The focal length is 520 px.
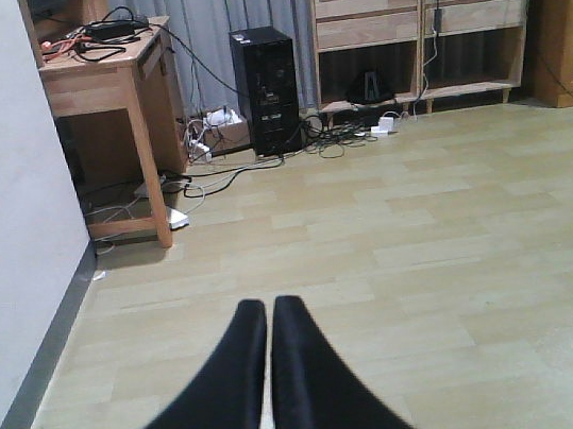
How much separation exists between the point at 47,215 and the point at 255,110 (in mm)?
1357

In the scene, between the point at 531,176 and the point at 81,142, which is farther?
the point at 81,142

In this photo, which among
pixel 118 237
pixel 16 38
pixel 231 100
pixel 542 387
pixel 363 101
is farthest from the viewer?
pixel 231 100

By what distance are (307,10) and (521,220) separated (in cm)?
183.8

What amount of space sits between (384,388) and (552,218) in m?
1.050

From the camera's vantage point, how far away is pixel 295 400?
78 millimetres

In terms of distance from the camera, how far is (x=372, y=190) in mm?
2309

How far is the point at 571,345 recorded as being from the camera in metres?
1.377

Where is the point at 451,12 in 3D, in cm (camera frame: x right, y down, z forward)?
(88.9, -109.6, 287.4)

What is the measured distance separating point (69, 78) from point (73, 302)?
0.734m

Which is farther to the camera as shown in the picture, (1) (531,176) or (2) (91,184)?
(2) (91,184)

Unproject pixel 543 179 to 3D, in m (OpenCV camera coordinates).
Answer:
(1.069, -0.145, 2.243)

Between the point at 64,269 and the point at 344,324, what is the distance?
2.924ft

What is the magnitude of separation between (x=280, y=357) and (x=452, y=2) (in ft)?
10.236

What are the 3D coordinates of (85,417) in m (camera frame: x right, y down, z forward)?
(-0.499, 0.505, 1.314)

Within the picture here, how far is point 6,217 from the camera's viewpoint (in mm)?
1329

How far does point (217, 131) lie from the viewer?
2.837 m

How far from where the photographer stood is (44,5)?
1.883 meters

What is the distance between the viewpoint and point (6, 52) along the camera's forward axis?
1.448m

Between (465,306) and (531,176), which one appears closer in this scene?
(465,306)

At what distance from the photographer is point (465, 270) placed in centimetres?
171.6

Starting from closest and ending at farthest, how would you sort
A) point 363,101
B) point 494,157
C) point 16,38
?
point 16,38, point 494,157, point 363,101

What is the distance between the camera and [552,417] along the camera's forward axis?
118.9cm
